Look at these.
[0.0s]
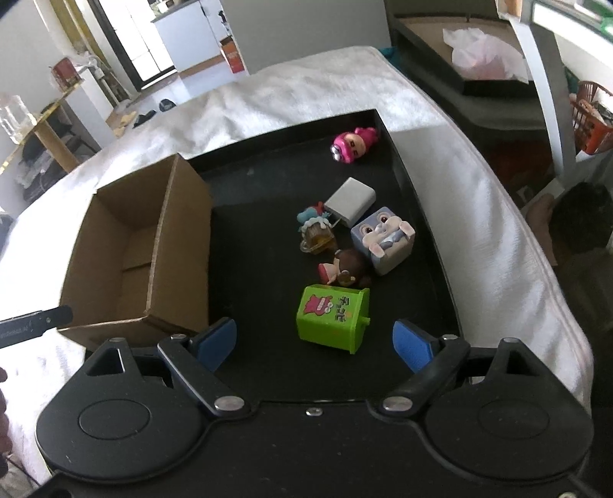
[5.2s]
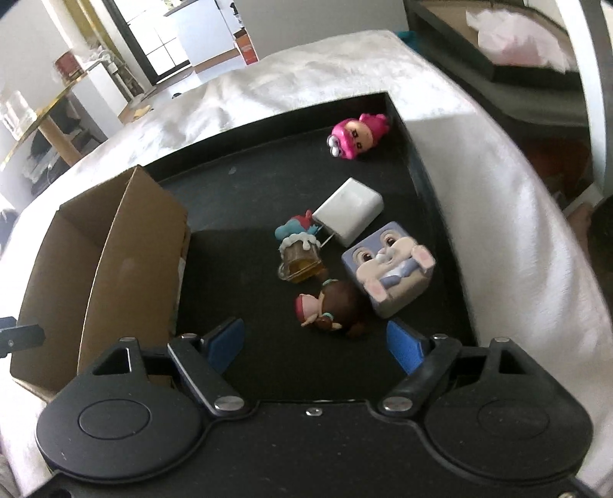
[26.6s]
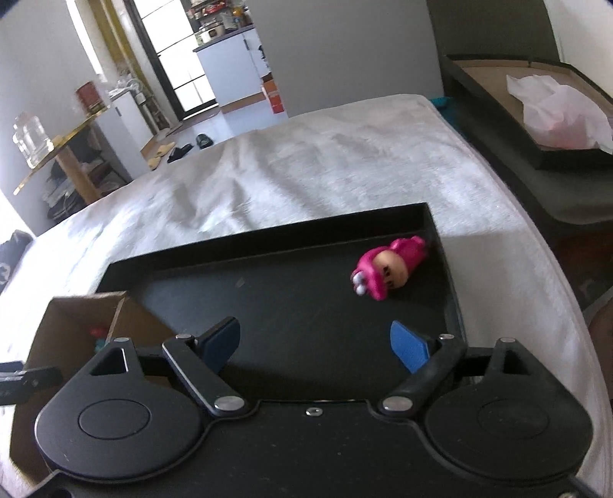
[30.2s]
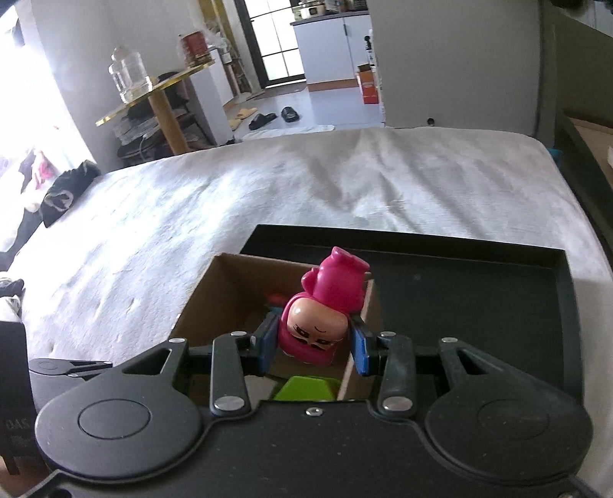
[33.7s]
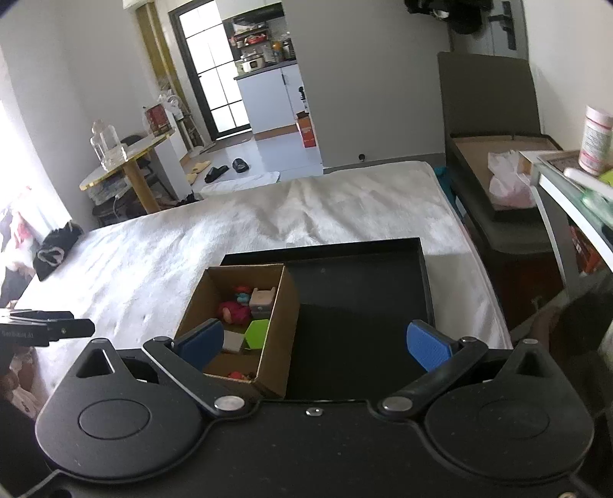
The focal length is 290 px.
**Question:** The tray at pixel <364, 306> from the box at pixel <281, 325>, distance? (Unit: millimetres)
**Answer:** Around 150 mm.

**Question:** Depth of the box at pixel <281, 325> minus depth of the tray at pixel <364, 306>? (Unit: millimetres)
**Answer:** Around -75 mm, I think.

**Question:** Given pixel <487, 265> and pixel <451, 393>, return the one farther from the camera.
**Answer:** pixel <487, 265>

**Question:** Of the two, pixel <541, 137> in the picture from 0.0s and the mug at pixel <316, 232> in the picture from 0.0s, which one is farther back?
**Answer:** Pixel <541, 137> in the picture from 0.0s is further.

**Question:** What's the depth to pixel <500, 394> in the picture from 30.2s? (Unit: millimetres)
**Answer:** 52 mm or so.

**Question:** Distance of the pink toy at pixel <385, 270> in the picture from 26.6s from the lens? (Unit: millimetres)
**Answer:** The pink toy at pixel <385, 270> in the picture from 26.6s sits about 210 mm away.

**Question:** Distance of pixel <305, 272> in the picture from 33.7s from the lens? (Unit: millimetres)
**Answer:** Its depth is about 558 mm.

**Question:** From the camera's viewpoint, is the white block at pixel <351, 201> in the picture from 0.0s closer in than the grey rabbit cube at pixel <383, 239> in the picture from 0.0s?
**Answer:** Nope.

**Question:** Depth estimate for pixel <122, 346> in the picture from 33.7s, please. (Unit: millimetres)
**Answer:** I'd estimate 511 mm.

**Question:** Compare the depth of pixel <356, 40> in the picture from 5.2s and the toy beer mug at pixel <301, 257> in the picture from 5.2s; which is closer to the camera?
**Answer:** Looks like the toy beer mug at pixel <301, 257> in the picture from 5.2s.

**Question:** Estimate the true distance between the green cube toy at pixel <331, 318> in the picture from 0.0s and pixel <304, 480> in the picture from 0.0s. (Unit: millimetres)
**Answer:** Close to 174 mm.

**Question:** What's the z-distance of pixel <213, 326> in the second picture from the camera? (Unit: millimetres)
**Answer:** About 214 mm.

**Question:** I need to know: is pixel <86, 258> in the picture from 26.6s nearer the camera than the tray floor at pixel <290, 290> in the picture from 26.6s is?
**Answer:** Nope.

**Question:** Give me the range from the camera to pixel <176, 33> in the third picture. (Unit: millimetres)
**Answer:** It's 2152 mm away.

